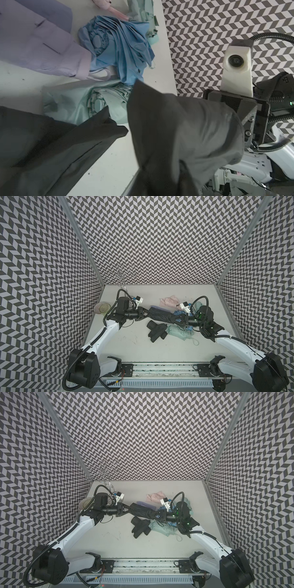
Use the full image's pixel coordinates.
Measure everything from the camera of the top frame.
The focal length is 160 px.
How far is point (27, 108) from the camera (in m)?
0.222
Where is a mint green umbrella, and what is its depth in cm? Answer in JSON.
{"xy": [142, 5], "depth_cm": 46.8}
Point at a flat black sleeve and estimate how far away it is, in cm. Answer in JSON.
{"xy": [66, 157], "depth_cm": 19.5}
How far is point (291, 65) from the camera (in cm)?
62.4
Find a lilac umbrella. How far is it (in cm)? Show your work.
Pixel: (18, 42)
Edge pixels: (13, 64), (30, 10)
Apparent size = sqrt((30 - 13)^2 + (64 - 10)^2) = 57 px
Actual size ≈ 6.7 cm
Distance = focal length * actual size / apparent size = 160 * 6.7 / 57 = 18.8 cm
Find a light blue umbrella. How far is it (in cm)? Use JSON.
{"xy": [123, 44], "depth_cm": 32.7}
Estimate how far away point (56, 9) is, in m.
0.268
